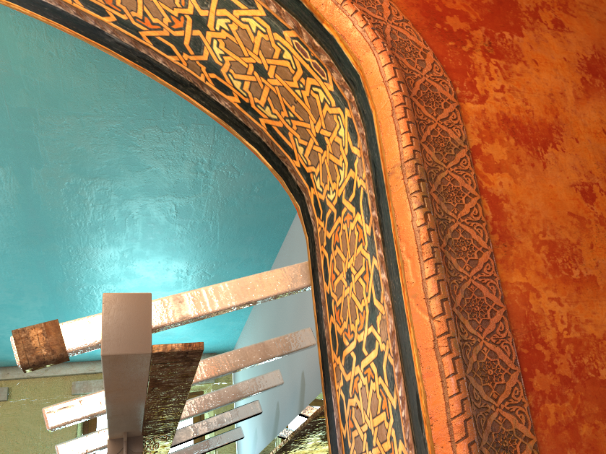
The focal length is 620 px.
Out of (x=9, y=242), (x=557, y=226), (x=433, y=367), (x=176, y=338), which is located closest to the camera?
(x=433, y=367)

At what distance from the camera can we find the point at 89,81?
4.36 m

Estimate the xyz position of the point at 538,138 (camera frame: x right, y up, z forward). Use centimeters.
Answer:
(98, 39, 251)

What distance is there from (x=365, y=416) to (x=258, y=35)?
173 cm

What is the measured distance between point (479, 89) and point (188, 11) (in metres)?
1.40

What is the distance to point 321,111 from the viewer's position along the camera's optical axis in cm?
286

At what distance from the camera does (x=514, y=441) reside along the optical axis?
1.82 meters

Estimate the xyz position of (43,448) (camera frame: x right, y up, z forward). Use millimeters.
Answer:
(-3187, -2863, 8758)

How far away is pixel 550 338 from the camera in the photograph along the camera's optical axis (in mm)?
2049

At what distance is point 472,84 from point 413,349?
3.97 ft

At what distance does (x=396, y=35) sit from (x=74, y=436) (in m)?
7.96

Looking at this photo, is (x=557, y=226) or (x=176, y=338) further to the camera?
(x=176, y=338)

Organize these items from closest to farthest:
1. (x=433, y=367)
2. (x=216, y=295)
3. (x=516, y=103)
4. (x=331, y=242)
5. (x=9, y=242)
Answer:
(x=433, y=367) < (x=516, y=103) < (x=331, y=242) < (x=216, y=295) < (x=9, y=242)

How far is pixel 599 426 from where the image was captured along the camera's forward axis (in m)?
1.92

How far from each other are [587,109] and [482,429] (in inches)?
64.8

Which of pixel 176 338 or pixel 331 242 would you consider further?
pixel 176 338

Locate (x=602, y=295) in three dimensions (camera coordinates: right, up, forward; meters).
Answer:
(1.15, -0.26, 2.19)

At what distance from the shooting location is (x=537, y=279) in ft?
7.08

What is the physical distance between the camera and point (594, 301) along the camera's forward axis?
217 cm

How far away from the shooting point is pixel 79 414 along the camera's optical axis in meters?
4.06

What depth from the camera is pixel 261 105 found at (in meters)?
3.22

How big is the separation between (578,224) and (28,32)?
3.24 m

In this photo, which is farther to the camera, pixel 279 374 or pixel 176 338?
pixel 176 338
